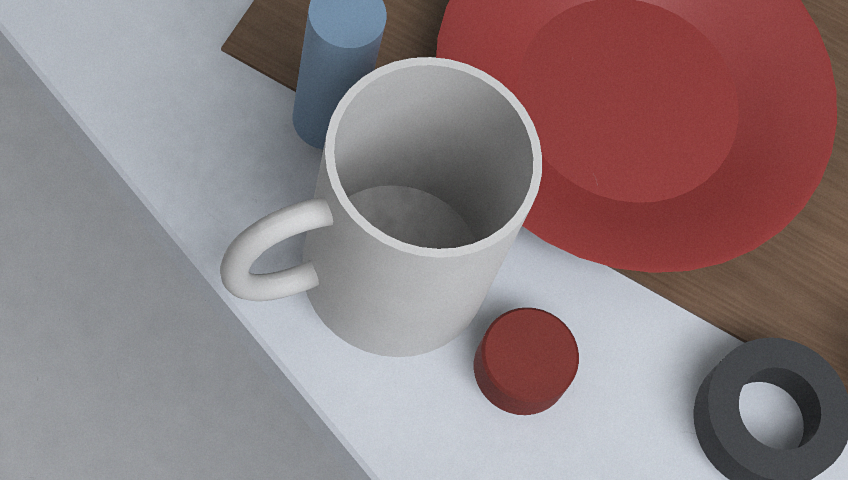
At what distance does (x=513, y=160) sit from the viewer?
0.584 metres

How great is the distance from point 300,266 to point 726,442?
0.559ft

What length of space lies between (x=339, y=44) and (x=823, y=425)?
0.230m

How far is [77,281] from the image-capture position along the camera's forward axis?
1.529m

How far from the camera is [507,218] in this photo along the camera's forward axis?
60.0cm

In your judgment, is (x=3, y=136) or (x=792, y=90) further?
(x=3, y=136)

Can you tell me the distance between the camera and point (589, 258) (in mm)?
640

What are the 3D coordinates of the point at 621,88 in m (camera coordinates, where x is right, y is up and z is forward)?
(0.081, 0.062, 0.688)

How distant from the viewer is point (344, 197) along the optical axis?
544 mm

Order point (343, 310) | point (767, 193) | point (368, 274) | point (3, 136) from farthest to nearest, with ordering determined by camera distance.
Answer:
1. point (3, 136)
2. point (767, 193)
3. point (343, 310)
4. point (368, 274)

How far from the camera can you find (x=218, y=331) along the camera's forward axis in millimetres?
1531

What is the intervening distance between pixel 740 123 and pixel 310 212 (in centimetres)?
21.8

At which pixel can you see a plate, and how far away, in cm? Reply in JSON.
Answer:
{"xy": [660, 119], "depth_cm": 68.5}

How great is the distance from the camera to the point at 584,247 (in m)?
0.642

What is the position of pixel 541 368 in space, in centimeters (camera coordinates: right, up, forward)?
(4.4, -4.8, 62.4)

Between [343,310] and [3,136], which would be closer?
[343,310]

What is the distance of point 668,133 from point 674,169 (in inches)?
0.63

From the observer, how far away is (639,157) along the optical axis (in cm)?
67.7

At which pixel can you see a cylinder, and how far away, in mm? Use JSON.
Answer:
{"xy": [526, 361], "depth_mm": 624}
